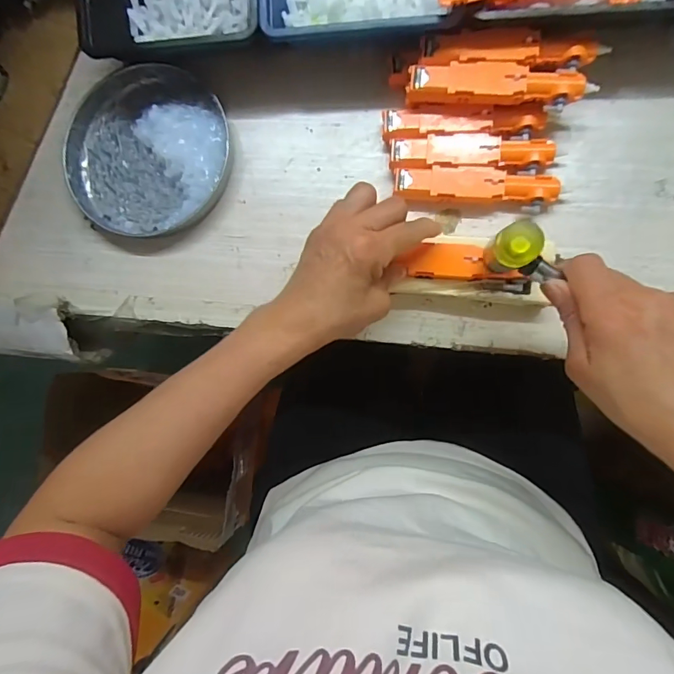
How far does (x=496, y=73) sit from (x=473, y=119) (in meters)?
0.032

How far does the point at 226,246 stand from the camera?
0.371 meters

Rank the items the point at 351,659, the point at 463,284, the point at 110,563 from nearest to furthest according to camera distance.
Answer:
the point at 351,659 → the point at 110,563 → the point at 463,284

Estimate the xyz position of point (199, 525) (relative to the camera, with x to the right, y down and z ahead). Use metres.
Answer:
(-0.231, 0.316, 0.732)

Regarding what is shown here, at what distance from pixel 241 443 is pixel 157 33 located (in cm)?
51.1

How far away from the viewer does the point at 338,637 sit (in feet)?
0.574

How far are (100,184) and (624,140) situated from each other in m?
0.433

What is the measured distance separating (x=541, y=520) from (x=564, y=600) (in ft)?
0.524

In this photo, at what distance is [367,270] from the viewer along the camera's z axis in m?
0.262

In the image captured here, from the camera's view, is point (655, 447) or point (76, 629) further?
point (655, 447)

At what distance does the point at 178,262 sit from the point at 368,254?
193 millimetres

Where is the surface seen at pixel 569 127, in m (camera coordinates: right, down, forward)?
(0.180, -0.163, 0.343)

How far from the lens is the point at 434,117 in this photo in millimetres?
336

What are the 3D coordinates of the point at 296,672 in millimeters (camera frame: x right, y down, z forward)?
(-15, 125, 164)

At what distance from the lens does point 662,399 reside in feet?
0.711

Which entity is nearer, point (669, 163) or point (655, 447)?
point (655, 447)

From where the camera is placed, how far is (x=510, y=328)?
13.28 inches

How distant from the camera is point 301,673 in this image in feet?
0.537

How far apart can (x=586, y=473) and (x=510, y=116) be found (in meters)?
0.475

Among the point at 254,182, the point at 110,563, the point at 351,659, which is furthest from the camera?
the point at 254,182

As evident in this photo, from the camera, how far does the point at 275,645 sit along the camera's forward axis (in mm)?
174

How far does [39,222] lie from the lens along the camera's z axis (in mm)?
387

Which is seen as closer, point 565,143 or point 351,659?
point 351,659
